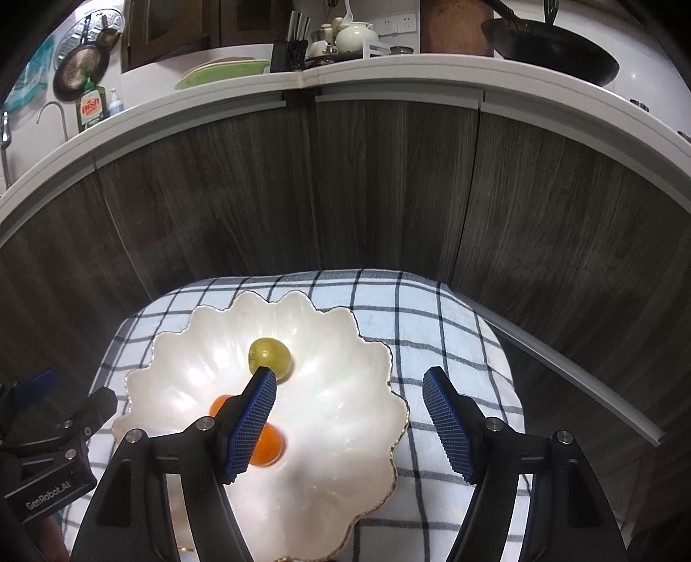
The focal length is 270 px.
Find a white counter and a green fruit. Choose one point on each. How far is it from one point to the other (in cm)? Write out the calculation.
White counter: pixel (388, 74), depth: about 28.9 cm
Green fruit: pixel (269, 361), depth: about 25.4 cm
Gap across the image: about 42.1 cm
Depth gap = 28.9 - 25.4 = 3.5 cm
Total distance = sqrt(gap across the image^2 + depth gap^2) = sqrt(42.1^2 + 3.5^2) = 42.2 cm
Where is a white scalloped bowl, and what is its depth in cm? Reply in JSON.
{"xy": [328, 458], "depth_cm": 21.5}
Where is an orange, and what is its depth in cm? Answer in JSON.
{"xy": [268, 445], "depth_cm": 19.4}
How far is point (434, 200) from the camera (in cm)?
39.0
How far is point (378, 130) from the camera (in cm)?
38.7
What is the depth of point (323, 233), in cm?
67.1
